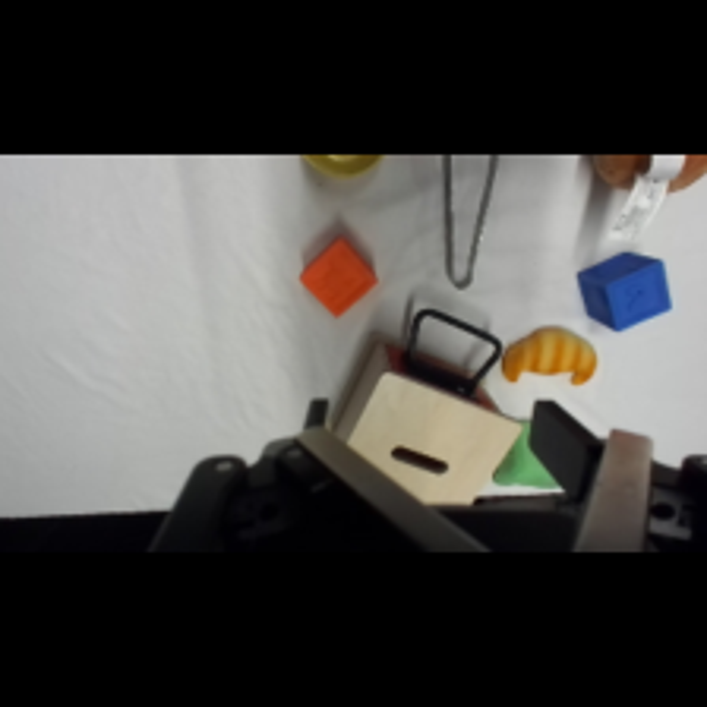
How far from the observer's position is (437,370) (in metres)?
0.41

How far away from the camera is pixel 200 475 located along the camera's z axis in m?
0.10

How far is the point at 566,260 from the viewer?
1.389 ft

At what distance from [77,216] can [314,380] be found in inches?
12.01

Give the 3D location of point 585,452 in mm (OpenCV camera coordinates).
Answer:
(68, 28, 114)

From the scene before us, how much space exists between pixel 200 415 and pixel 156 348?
10.0cm

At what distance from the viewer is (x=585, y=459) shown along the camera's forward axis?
0.373 ft

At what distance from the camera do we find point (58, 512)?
547mm

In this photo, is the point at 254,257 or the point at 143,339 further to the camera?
the point at 143,339

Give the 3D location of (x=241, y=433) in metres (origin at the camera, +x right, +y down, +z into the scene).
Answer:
(-0.150, 0.100, 0.503)

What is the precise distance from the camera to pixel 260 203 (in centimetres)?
39.5

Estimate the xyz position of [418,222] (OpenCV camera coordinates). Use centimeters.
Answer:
(6.7, -14.5, 40.5)

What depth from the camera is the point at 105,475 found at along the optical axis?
1.719 feet

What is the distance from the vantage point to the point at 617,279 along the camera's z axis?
0.38 meters

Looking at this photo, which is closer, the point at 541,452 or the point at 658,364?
the point at 541,452

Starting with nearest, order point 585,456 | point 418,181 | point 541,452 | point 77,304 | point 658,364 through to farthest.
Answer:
point 585,456
point 541,452
point 418,181
point 77,304
point 658,364

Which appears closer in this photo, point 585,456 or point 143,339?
point 585,456

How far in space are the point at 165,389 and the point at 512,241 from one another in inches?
17.47

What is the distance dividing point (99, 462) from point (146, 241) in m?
0.31

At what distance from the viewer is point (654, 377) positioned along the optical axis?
1.581 ft

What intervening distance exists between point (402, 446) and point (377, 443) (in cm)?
3.5

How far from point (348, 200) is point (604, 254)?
0.942 ft

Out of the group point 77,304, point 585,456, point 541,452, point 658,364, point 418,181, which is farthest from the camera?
point 658,364
